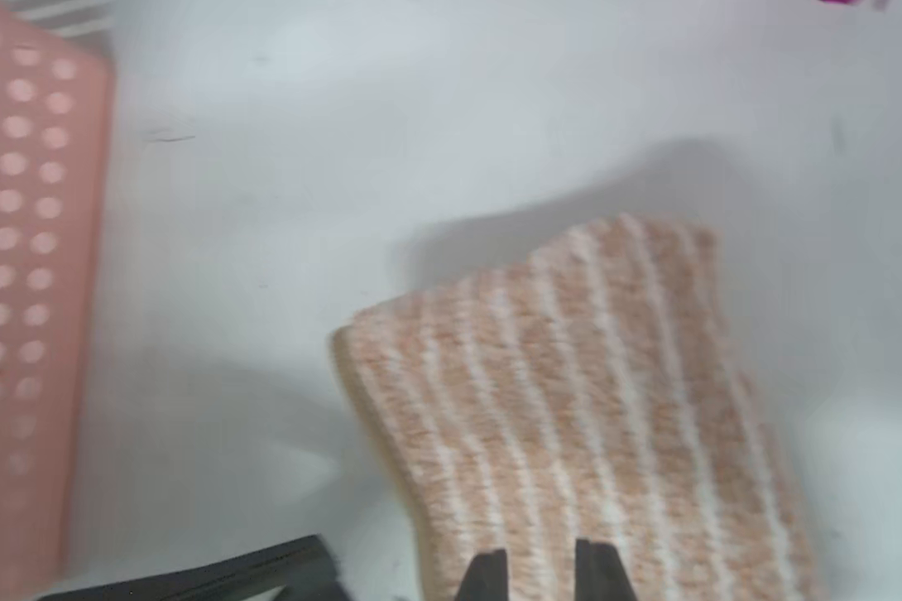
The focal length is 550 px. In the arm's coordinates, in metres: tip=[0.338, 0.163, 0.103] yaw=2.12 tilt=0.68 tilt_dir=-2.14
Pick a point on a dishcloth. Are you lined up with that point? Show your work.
Dishcloth: at (595, 422)
Going straight down, the gripper lands at: (585, 474)
Error right in the picture ≈ 0.004 m
Error up in the picture ≈ 0.014 m
Picture right, in the arm's axes = (cos(yaw), sin(yaw)) = (cos(2.12), sin(2.12)) = (-0.522, 0.853)
Picture up, in the arm's axes = (-sin(yaw), cos(yaw)) = (-0.853, -0.522)
Move = error right × picture right + error up × picture up = 0.004 × (-0.522, 0.853) + 0.014 × (-0.853, -0.522) = (-0.014, -0.004) m
Goal = tip + move = (0.338, 0.163) + (-0.014, -0.004) = (0.324, 0.159) m
Distance to move = √((-0.014)² + (-0.004)²) = 0.015 m
Lined up (within 0.02 m)? 0.015 < 0.02, so yes
